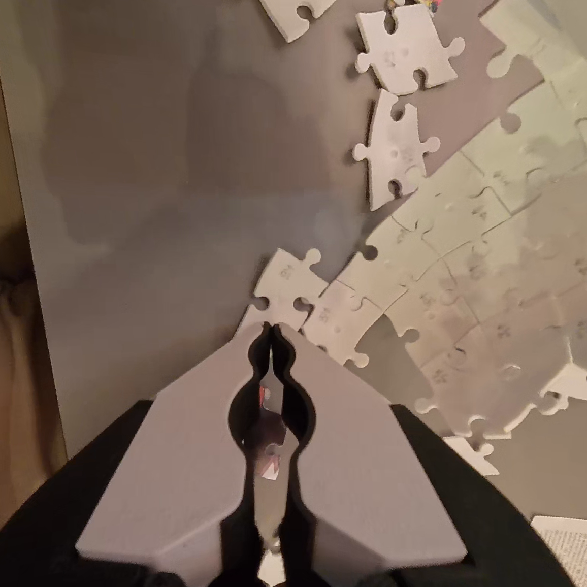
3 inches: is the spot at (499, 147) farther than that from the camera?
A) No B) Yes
B

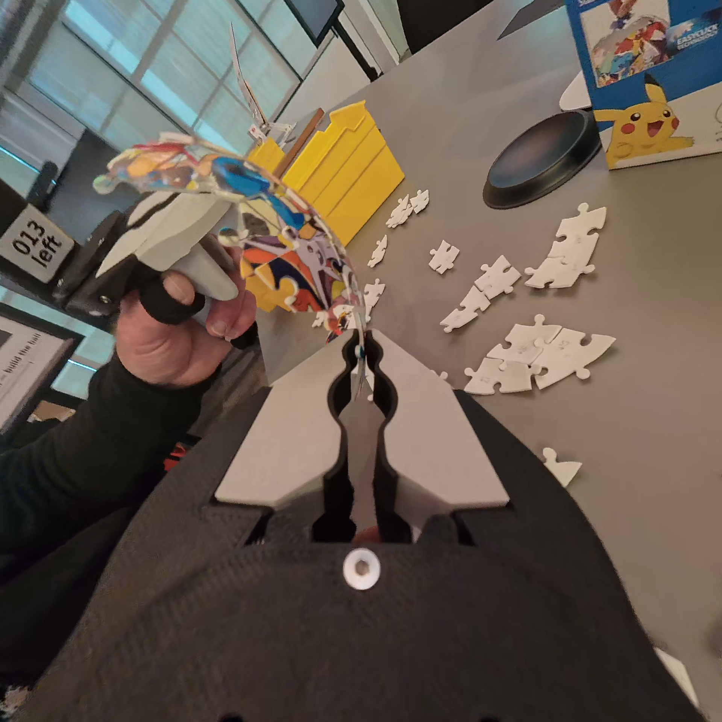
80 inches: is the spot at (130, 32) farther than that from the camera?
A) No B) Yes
B

